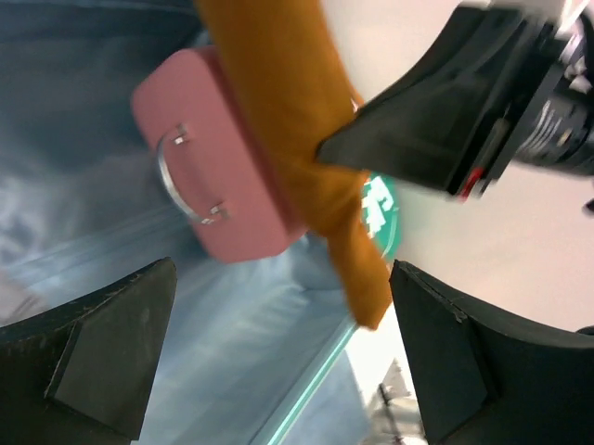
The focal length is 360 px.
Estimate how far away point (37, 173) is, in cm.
29.9
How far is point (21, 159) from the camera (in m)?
0.292
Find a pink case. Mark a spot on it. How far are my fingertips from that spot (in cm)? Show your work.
Where the fingertips would meet: pixel (284, 268), depth ≈ 14.9 cm
Pink case: pixel (217, 176), depth ≈ 33.2 cm
Ahead = object depth - fingertip depth = 33.2 - 14.9 = 18.3 cm
Right of the fingertips ≈ -6.9 cm
Down from the fingertips ≈ -6.1 cm
Total distance = √(ahead² + right² + down²) = √(18.3² + (-6.9)² + (-6.1)²) = 20.5 cm
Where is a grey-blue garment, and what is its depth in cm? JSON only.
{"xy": [87, 215], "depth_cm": 32.6}
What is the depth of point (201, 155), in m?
0.331
